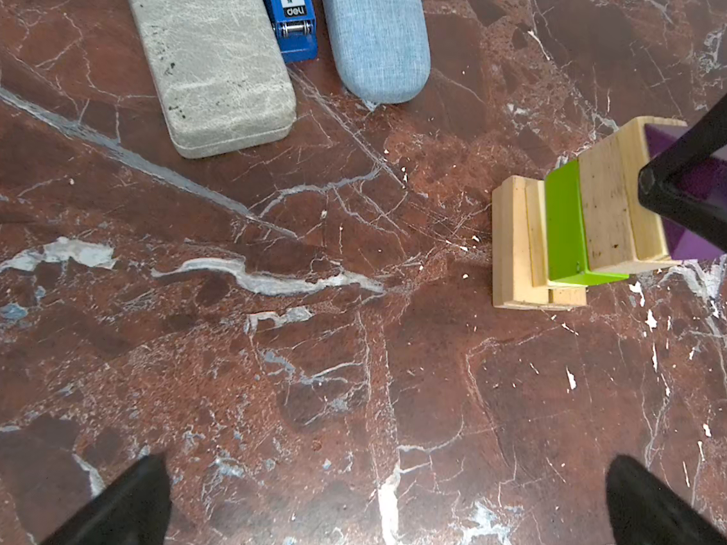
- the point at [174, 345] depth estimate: 23.6 cm.
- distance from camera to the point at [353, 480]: 24.7 cm.
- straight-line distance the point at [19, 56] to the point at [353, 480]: 28.1 cm.
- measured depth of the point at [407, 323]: 26.7 cm.
